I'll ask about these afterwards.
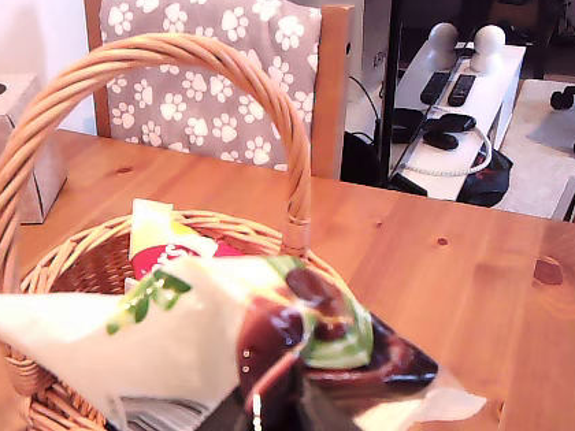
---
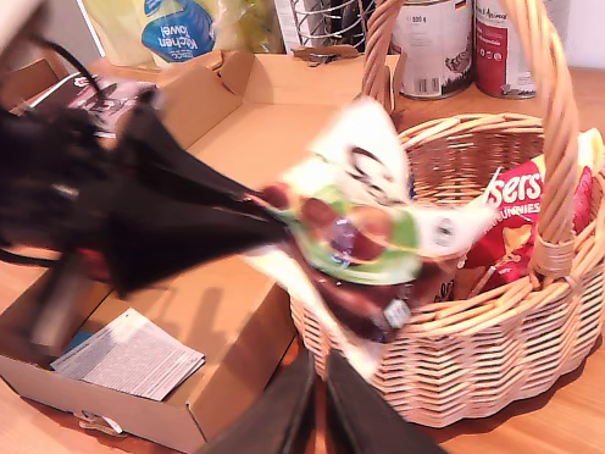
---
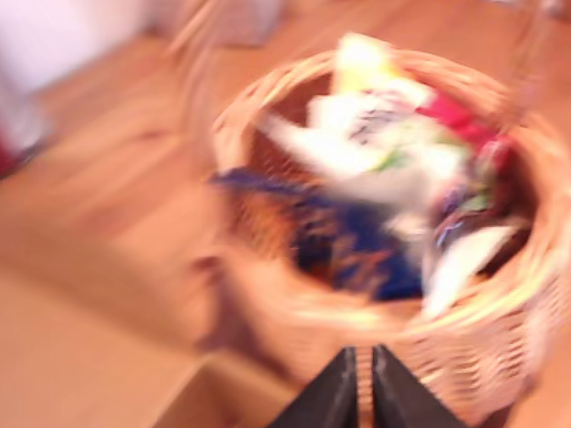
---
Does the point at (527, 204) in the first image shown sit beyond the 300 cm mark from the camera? No.
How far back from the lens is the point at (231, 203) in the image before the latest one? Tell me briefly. Somewhere near 27.2 cm.
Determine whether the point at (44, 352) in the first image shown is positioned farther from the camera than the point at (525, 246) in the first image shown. No.
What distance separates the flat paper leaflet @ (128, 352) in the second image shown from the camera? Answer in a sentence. It's 44.9 cm away.
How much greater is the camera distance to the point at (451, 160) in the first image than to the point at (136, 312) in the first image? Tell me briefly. 121.2 cm farther.
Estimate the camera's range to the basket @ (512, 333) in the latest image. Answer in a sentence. The depth is 26.9 cm.
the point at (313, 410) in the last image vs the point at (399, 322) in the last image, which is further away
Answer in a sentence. I'd go with the point at (399, 322) in the last image.
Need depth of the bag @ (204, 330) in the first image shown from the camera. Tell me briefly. Close to 14.1 cm.
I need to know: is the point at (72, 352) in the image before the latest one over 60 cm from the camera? No.
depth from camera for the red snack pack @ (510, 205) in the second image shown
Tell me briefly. 32.0 cm or so.
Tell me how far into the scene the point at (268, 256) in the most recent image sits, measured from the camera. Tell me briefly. Roughly 29.5 cm.
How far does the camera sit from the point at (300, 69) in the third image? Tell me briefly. 38.3 cm or so.
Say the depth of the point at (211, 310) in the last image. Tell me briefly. 41.9 cm, roughly.
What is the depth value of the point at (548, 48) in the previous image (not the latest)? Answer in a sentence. I'd estimate 22.4 cm.
